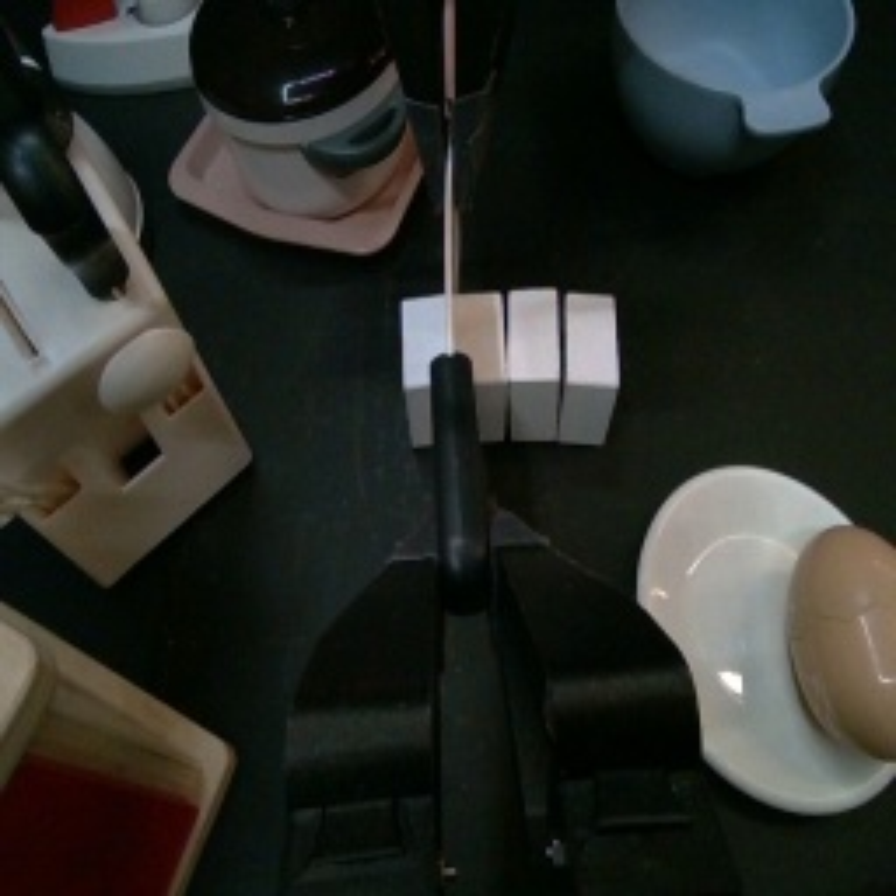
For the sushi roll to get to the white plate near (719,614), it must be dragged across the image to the right.
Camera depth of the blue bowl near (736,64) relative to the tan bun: farther.
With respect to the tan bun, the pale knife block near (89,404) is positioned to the left in the frame.
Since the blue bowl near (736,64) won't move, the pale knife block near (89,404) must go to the right in the image to meet it.
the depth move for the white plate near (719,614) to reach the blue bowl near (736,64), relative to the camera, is farther
